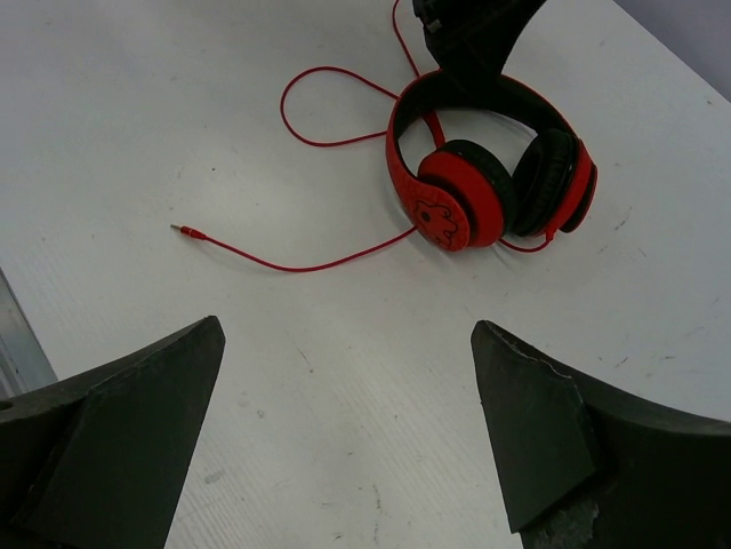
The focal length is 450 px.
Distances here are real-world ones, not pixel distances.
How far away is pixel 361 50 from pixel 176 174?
231 mm

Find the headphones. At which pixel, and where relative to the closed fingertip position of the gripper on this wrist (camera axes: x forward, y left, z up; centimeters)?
(457,195), offset (18.1, -7.4, 8.0)

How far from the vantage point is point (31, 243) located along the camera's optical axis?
0.358 meters

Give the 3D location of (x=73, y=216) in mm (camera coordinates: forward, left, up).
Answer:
(370, 244, 54)

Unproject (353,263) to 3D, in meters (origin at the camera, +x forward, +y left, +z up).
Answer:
(0.379, 0.010, 0.015)

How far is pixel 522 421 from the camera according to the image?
0.105m

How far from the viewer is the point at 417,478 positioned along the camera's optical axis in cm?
32.3

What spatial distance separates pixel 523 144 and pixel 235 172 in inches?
10.99

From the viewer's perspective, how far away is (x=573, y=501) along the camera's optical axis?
7.9cm

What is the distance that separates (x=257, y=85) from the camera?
1.436 ft

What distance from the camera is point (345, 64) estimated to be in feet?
1.501

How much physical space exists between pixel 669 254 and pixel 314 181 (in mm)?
337

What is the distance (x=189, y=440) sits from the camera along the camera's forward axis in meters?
0.123

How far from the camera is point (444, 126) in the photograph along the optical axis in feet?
1.447

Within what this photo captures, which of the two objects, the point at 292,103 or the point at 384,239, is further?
the point at 292,103

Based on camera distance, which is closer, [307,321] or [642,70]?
[307,321]

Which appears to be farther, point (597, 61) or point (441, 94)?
point (597, 61)

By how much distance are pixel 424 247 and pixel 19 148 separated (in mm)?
365
